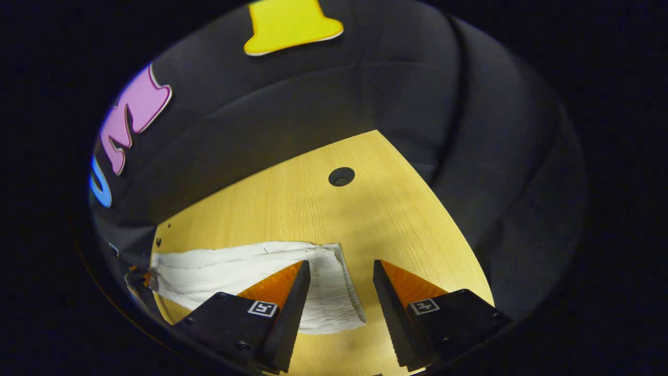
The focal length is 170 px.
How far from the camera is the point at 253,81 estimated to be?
235 mm

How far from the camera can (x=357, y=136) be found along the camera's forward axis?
1.425 ft

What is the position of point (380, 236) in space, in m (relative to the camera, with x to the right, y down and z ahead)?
(0.068, 0.075, 0.233)

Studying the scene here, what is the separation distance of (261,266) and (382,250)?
0.630ft

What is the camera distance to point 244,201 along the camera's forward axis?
1.186ft

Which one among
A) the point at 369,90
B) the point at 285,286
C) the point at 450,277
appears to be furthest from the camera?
the point at 369,90

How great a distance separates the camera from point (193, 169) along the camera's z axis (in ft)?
1.094

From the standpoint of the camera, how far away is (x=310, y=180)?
1.171 ft

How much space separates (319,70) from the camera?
259 millimetres

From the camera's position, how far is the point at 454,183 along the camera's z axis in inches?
16.35

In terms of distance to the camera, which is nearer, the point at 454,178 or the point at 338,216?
the point at 338,216

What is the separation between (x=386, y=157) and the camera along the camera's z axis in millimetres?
352

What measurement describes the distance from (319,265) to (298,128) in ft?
1.095

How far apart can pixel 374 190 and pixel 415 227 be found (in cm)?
10.7

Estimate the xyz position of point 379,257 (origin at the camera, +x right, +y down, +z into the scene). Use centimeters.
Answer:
(6.2, 10.2, 21.0)

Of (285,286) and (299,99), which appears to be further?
(299,99)

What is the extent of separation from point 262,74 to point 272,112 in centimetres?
10.6
